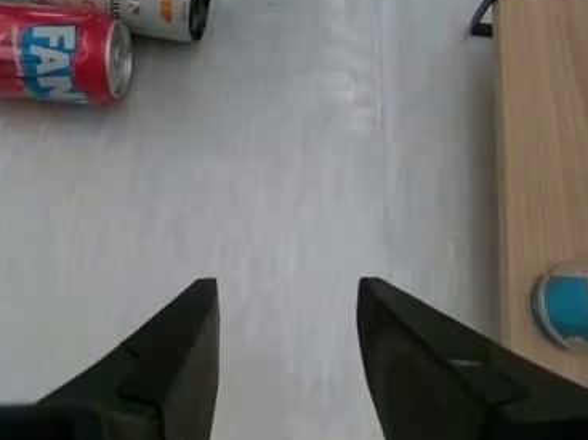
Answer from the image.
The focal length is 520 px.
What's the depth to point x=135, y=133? 392 millimetres
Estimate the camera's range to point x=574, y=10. 371 millimetres
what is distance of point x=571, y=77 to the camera 356 millimetres
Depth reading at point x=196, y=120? 399 millimetres
